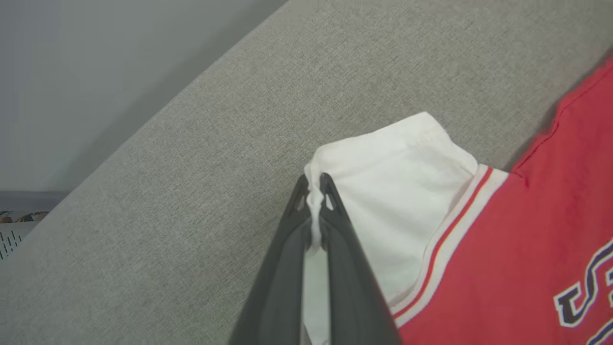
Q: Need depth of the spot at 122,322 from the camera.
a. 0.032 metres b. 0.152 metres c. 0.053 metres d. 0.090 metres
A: b
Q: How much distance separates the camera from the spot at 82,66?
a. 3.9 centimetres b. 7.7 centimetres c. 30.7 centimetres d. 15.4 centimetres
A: c
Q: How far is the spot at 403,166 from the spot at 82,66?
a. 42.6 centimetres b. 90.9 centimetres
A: a
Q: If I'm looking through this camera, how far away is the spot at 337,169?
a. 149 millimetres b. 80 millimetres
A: a
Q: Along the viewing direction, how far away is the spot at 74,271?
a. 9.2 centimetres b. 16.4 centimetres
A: b
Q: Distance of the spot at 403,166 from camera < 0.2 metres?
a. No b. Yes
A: b
